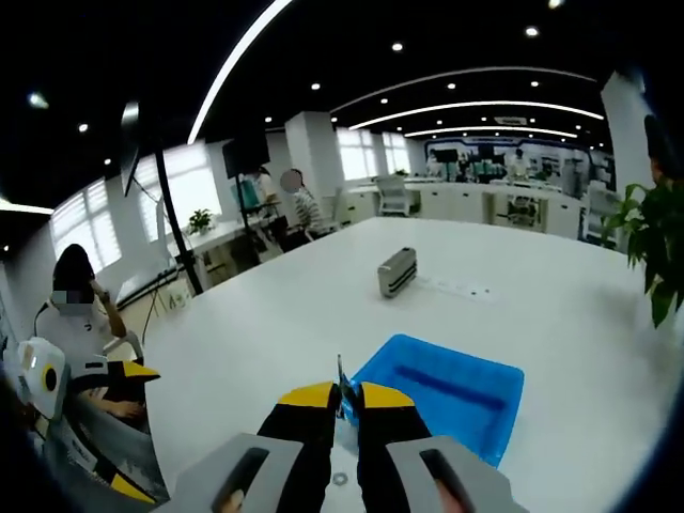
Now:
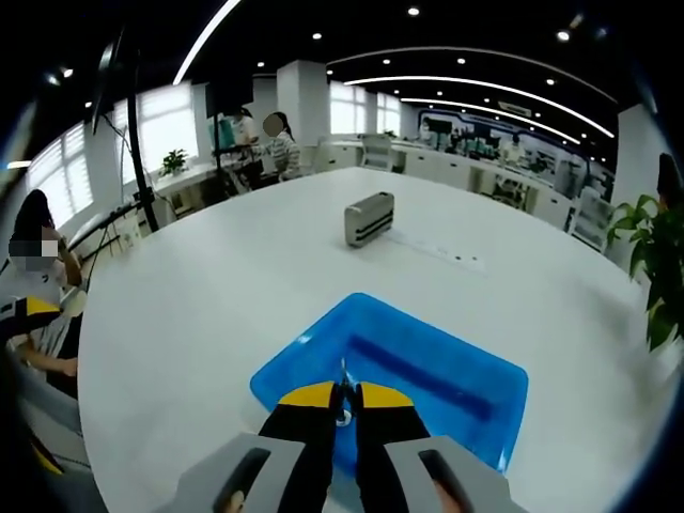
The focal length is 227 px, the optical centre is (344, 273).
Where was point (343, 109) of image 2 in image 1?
[353, 154]
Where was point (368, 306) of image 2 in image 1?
[406, 343]
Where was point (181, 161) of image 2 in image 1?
[206, 220]
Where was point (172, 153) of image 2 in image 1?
[197, 212]
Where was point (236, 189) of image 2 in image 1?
[265, 246]
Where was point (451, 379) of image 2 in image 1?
[472, 387]
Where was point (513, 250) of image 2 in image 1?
[523, 274]
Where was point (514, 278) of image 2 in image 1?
[524, 300]
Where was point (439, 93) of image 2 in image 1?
[439, 122]
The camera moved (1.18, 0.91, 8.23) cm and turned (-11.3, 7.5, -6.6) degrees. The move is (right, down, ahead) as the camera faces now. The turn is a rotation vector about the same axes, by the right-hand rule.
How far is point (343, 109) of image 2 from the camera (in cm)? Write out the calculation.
Same point in image 1: (353, 154)
Lens distortion: too large to triangulate
Estimated depth: about 471.4 cm
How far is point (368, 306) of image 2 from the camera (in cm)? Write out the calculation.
Same point in image 1: (406, 343)
Lens distortion: small
Corrected for the turn = (406, 343) rotated by (11.3, -7.5, 6.6) degrees = (368, 300)
Disparity in y = 300 - 306 = -6 px, too small to triangulate
Estimated depth: about 18.8 cm
